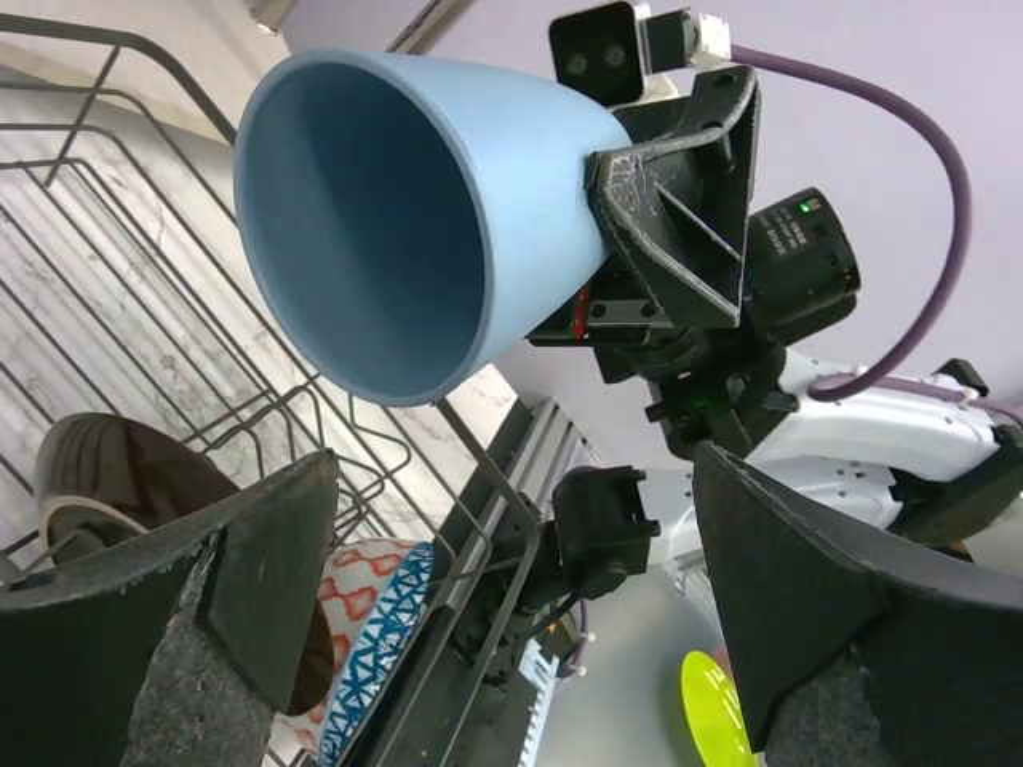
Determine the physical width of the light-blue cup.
8.9cm.

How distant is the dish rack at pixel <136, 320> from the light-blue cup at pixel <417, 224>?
31.3cm.

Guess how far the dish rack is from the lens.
40.4cm.

